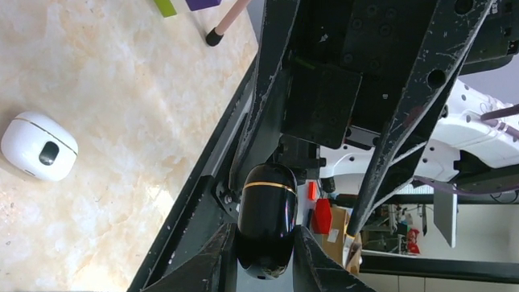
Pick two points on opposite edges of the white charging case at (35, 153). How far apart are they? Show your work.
Actual size ≈ 4.4 cm
Edge pixels: (24, 171), (55, 122)
Apparent size = √((55 − 24)² + (171 − 122)²) = 58 px
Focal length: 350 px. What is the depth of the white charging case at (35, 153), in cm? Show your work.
Distance from the camera = focal length × actual size ÷ apparent size = 350 × 4.4 ÷ 58 = 26.6 cm
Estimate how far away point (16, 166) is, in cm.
25.7
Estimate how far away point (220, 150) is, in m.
0.56
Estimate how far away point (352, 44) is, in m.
0.19
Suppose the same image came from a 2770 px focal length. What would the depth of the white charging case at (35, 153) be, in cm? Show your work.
Distance from the camera = focal length × actual size ÷ apparent size = 2770 × 4.4 ÷ 58 = 210.1 cm
